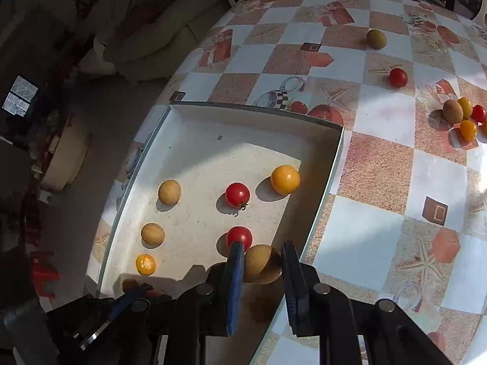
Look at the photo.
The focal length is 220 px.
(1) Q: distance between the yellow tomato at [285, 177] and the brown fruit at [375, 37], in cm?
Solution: roughly 21.9 cm
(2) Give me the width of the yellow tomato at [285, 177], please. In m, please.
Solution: About 0.024 m, judging by the image.
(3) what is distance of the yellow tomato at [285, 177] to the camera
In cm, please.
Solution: Approximately 17.5 cm.
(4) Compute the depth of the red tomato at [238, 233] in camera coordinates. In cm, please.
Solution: It's 17.6 cm away.
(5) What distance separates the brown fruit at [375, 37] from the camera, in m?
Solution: It's about 0.190 m away.
